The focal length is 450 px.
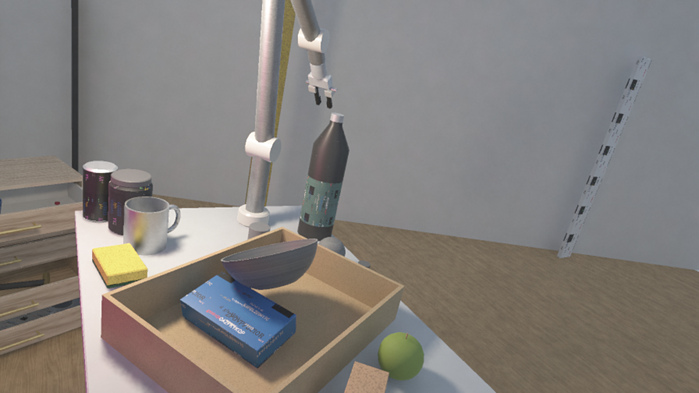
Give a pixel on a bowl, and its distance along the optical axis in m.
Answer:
[271,265], 0.697 m

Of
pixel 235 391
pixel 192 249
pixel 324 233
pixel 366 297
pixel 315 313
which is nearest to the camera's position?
pixel 235 391

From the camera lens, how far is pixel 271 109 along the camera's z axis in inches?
39.92

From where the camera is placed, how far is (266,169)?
3.541ft

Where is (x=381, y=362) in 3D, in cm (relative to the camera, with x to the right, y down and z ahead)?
(4.9, 25.8, 69.9)

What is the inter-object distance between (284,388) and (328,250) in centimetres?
38.5

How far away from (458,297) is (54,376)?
6.640 ft

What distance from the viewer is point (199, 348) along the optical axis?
26.95 inches

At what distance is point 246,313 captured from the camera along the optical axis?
710 millimetres

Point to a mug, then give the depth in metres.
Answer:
(148, 225), 0.878 metres

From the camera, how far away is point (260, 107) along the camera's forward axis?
39.78 inches

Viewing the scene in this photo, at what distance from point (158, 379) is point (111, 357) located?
8.7cm

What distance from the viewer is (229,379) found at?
63.9 centimetres

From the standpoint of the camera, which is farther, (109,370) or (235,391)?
(109,370)

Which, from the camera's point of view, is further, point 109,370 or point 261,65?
point 261,65

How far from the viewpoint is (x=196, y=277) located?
2.584ft

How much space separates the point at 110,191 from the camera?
923mm

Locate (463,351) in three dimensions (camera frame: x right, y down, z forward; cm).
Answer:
(55.8, 76.1, 221.3)

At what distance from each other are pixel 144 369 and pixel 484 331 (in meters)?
2.120

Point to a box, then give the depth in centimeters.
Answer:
[239, 318], 69.9 centimeters

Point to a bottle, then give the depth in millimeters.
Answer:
[324, 181], 1060 millimeters
